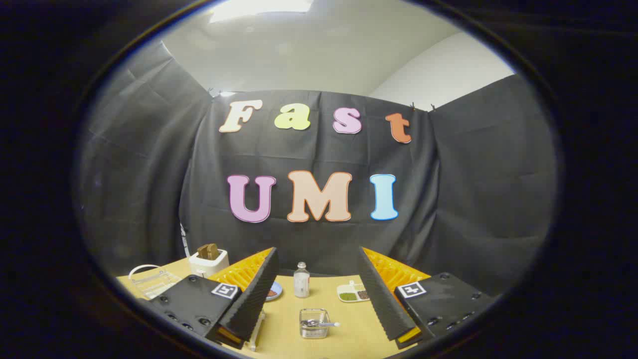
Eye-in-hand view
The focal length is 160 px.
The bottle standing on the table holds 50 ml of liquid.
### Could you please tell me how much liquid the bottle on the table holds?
50 ml

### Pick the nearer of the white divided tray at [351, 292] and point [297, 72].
The white divided tray at [351, 292]

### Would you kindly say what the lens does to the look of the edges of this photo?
Fisheye distortion with dark, rounded edges

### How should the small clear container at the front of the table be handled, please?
Gently, keeping it upright

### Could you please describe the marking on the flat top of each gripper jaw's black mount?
A black-and-white square marker

